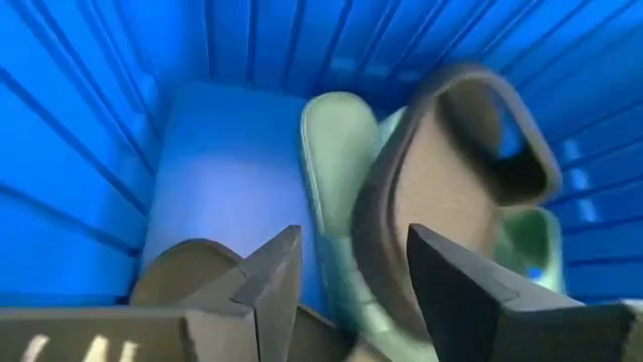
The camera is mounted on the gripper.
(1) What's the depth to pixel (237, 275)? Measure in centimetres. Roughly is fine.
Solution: Roughly 7 centimeters
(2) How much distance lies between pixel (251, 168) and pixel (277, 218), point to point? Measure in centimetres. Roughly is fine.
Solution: Roughly 5 centimeters
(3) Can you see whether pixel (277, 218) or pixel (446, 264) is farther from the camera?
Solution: Pixel (277, 218)
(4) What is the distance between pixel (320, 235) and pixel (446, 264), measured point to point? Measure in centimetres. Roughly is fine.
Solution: Roughly 20 centimeters
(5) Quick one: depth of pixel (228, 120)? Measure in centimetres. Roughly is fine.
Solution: Roughly 32 centimeters
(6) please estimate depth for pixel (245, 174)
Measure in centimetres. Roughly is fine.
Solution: Roughly 30 centimeters
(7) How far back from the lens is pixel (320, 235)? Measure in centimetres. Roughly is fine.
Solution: Roughly 27 centimeters
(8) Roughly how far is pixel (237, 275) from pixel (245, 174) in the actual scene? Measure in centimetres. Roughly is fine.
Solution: Roughly 24 centimeters
